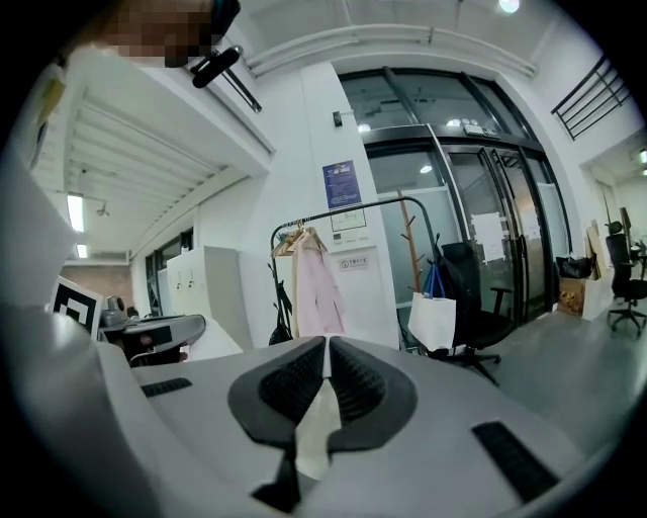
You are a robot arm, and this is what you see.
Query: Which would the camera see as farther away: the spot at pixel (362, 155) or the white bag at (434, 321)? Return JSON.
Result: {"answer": "spot at pixel (362, 155)"}
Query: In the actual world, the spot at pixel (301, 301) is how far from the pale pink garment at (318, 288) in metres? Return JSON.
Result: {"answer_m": 0.14}
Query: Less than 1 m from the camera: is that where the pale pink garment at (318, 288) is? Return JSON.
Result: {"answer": true}
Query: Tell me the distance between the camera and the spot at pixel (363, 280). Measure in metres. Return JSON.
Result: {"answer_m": 1.32}
